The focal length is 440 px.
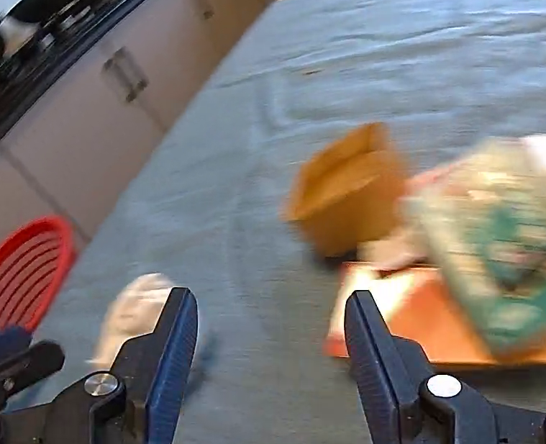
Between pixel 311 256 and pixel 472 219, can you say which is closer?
pixel 472 219

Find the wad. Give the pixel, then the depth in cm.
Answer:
(137, 315), 22.4 cm

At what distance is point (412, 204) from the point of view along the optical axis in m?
0.173

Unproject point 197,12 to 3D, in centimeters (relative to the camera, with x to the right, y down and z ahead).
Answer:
(-24.4, -66.9, 128.7)

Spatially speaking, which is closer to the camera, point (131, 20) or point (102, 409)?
point (102, 409)

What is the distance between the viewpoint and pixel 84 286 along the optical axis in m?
0.328

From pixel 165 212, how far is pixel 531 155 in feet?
0.881

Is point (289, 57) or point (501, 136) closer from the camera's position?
point (501, 136)

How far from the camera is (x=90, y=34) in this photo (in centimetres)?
97.0

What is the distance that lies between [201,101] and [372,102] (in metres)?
0.213

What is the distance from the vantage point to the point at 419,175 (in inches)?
10.13

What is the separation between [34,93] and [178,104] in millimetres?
464

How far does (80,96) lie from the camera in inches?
37.96

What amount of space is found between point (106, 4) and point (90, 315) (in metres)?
1.148

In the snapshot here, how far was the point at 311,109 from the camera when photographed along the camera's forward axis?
1.172 feet

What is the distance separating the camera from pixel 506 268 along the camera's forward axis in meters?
0.142

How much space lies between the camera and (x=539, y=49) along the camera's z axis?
277 millimetres

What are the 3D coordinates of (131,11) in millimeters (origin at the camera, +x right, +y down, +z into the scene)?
(-394, -576, 1071)
